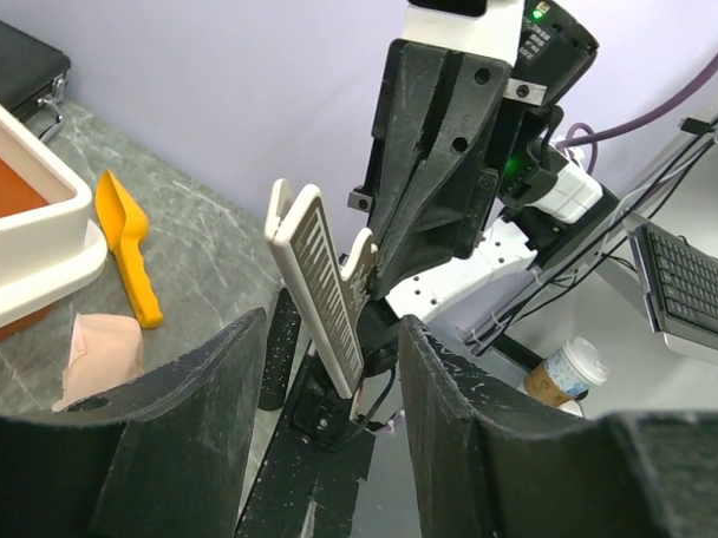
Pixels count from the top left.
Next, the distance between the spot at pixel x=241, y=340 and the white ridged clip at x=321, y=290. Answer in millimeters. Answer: ~34 millimeters.
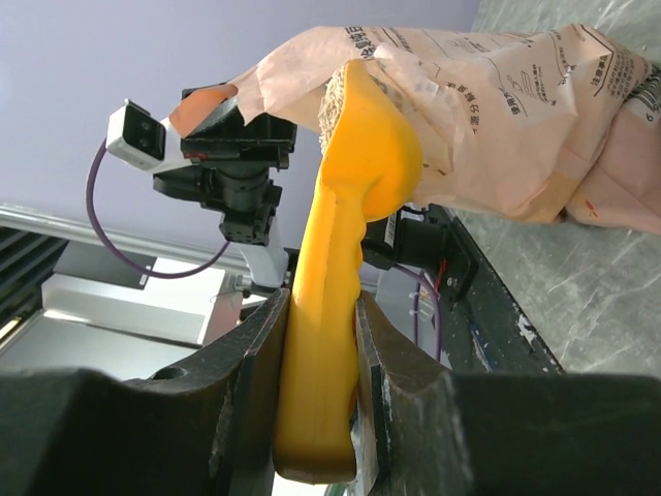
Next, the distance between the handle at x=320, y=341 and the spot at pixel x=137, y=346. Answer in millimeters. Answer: ~3548 millimeters.
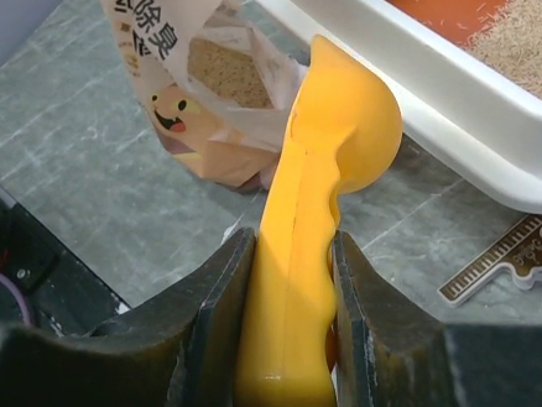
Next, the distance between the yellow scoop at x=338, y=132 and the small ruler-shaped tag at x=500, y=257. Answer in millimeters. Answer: ~270 millimeters.
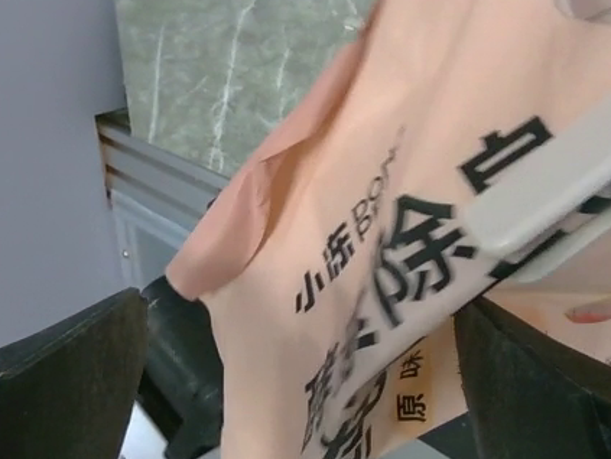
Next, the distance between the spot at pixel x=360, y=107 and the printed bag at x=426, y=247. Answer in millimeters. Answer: ~67 millimeters.
